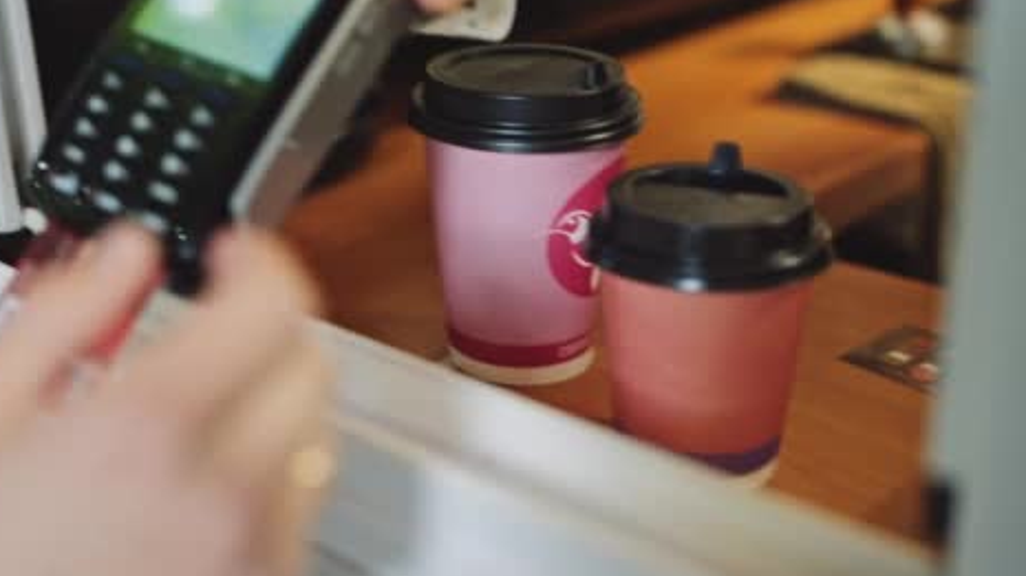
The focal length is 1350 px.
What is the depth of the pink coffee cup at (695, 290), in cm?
47.9
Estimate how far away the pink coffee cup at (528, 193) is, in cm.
56.0
